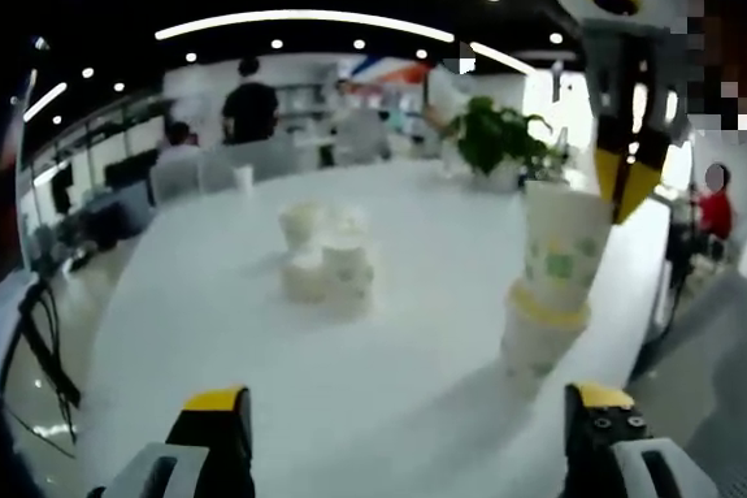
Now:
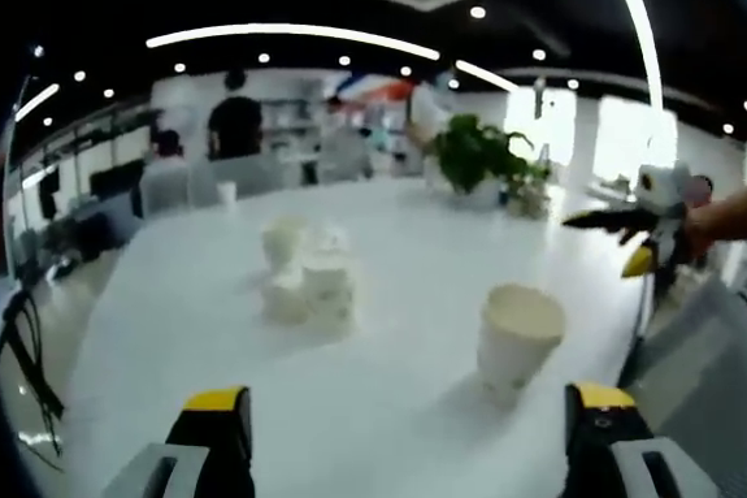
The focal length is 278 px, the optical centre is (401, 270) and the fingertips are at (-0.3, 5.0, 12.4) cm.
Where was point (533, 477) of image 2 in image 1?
[539, 473]
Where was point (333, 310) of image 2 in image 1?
[351, 291]
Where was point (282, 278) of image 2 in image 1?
[301, 259]
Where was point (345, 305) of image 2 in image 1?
[363, 287]
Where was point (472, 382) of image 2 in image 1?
[493, 370]
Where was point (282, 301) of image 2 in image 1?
[300, 281]
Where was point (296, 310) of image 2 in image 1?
[315, 290]
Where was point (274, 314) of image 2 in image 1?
[292, 295]
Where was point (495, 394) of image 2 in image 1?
[517, 383]
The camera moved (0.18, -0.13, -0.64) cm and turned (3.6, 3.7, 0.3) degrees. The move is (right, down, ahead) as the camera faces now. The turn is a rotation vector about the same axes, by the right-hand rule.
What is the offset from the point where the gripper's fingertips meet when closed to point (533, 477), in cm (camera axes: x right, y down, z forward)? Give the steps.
Match in image 1: (539, 473)
Lens distortion: too large to triangulate
Depth by eye: about 15.2 cm
Right of the camera: about 10.3 cm
Down from the camera: about 16.0 cm
From the fingertips = (right, down, depth) - fingertips = (10.3, 16.0, 15.2) - (-0.3, 5.0, 12.4) = (10.6, 11.0, 2.8) cm
Between the fingers? no
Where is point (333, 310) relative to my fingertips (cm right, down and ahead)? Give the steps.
Match in image 1: (351, 291)
Lens distortion: small
With the camera's turn undone = (351, 291) rotated by (-3.6, -3.7, -0.3) degrees = (332, 309)
Shift in x = 332 - 333 = -1 px, too small to triangulate
Depth by eye: about 28.3 cm
Right of the camera: about -7.1 cm
Down from the camera: about 4.1 cm
From the fingertips = (right, down, depth) - fingertips = (-7.1, 4.1, 28.3) - (-0.3, 5.0, 12.4) = (-6.8, -0.9, 15.9) cm
Between the fingers? no
